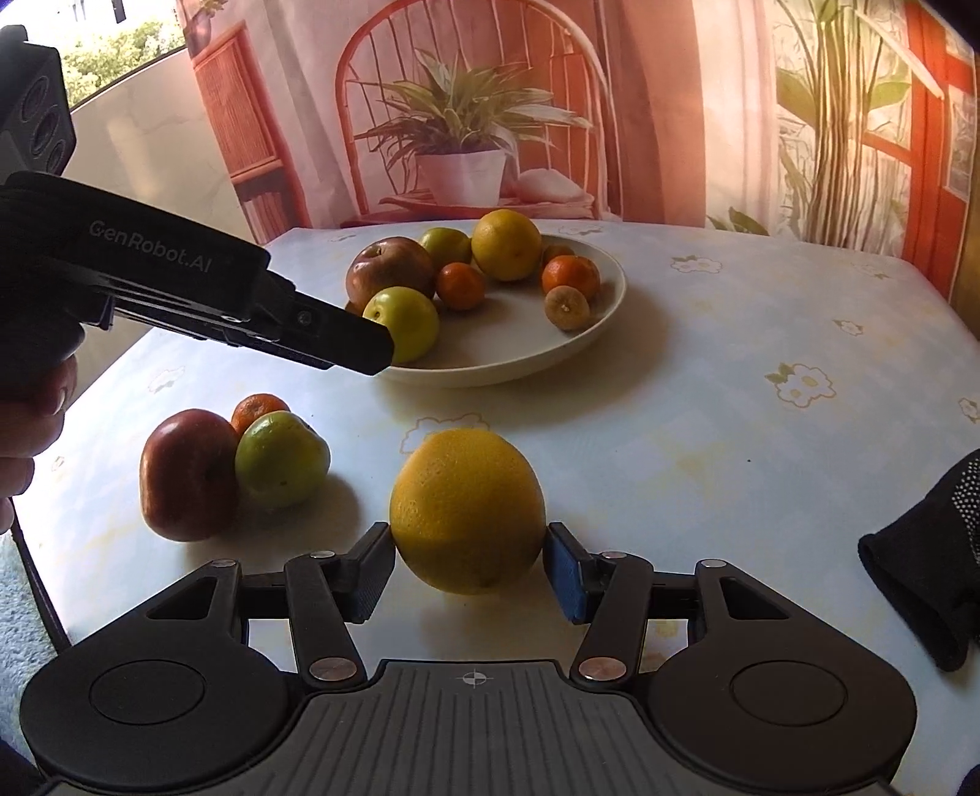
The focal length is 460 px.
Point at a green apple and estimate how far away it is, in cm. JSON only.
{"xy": [410, 316], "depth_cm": 27.1}
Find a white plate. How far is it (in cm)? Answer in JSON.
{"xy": [501, 341], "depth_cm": 29.1}
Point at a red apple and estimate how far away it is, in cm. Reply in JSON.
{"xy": [188, 487], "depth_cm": 19.7}
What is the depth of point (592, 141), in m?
0.480
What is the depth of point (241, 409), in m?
0.247
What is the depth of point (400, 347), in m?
0.273
